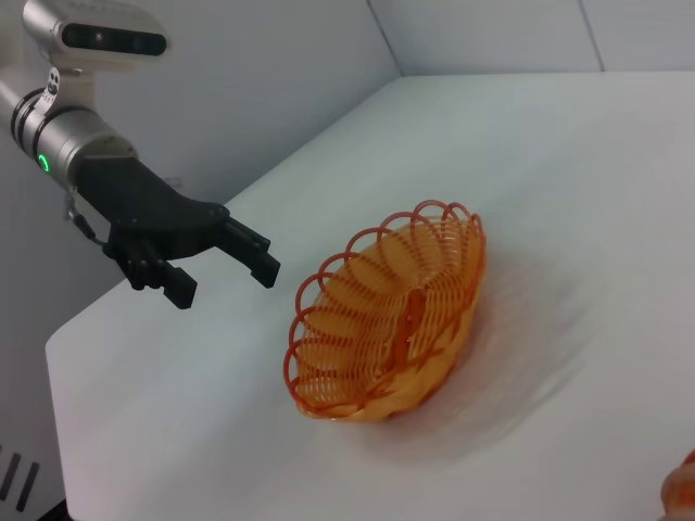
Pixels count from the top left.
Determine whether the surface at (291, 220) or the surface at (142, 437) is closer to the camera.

The surface at (142, 437)

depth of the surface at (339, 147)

Around 828 millimetres

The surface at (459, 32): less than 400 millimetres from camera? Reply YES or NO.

NO

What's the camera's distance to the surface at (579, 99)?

Around 588 millimetres

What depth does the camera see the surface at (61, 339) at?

Around 782 millimetres

